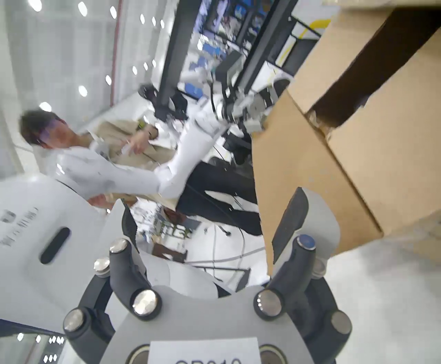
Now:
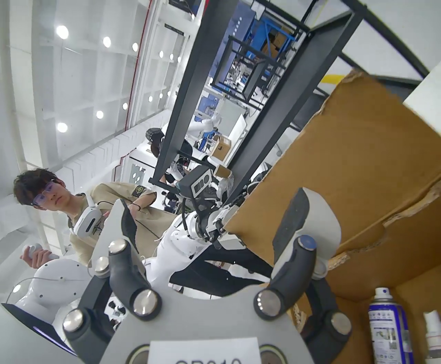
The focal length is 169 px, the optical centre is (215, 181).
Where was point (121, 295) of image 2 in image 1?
on the gripper
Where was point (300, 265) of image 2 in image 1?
on the gripper
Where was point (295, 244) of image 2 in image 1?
on the gripper
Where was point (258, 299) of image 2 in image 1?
on the gripper
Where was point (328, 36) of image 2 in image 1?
out of view
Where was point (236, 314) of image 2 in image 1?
on the gripper
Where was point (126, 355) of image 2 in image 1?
on the gripper
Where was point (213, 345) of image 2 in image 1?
on the gripper
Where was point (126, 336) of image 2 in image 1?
on the gripper
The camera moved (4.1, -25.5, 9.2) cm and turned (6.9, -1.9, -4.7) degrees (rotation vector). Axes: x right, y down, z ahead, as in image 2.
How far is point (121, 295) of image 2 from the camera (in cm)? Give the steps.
Same point in image 1: it moves with the camera, so can't triangulate
Estimated depth ≈ 6.2 cm
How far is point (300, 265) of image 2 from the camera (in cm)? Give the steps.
Same point in image 1: it moves with the camera, so can't triangulate
Estimated depth ≈ 6.5 cm
